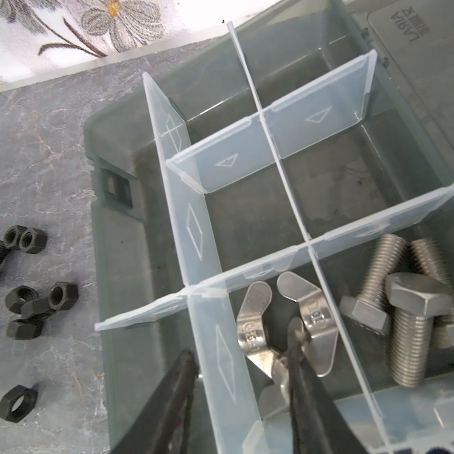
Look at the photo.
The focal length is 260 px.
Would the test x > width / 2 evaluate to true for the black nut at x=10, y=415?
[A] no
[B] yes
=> A
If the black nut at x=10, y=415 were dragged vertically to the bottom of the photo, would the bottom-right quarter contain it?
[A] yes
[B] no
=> B
